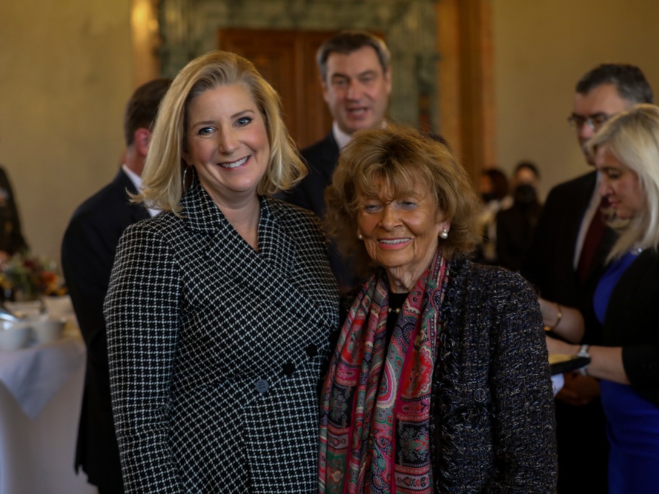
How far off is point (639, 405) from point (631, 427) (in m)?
0.08

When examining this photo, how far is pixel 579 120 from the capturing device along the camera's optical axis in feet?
11.0

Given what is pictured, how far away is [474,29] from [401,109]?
135 centimetres

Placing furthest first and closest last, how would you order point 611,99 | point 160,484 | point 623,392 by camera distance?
point 611,99 > point 623,392 > point 160,484

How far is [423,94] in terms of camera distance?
10064mm

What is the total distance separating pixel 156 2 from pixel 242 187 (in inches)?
306

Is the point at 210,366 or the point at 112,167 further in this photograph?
the point at 112,167

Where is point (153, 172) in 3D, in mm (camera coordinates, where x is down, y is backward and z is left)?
(-187, -1994, 445)

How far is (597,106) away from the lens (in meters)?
3.27

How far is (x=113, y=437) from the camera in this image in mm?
2526

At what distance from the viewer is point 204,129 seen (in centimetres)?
200

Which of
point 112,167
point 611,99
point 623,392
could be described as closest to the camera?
point 623,392

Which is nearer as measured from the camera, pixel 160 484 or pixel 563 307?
pixel 160 484

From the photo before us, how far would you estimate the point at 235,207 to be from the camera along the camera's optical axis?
210 cm

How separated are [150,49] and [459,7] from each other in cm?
399

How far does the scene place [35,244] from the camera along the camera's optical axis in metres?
8.40

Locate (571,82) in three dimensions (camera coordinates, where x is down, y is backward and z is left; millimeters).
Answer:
(-2071, -10027, -3050)

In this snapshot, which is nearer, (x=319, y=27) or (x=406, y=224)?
(x=406, y=224)

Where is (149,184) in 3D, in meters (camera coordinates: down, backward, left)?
(-0.16, -2.00, 0.45)

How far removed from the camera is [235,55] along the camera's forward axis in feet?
6.60

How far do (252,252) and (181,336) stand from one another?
279mm

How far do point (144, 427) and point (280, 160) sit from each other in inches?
31.4

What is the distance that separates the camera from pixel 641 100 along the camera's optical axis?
3.31 meters
